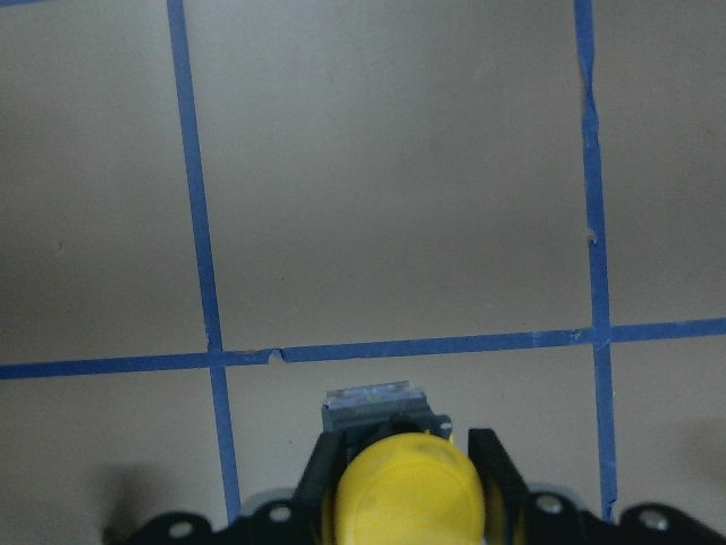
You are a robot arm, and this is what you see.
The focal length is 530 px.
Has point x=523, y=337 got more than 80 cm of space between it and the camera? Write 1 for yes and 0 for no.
0
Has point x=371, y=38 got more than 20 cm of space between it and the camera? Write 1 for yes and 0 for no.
1
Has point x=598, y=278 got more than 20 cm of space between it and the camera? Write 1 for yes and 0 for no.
1
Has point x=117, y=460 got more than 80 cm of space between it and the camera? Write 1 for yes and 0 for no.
0
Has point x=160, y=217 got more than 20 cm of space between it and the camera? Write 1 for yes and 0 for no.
1
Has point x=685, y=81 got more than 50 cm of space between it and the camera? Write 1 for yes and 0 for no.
0
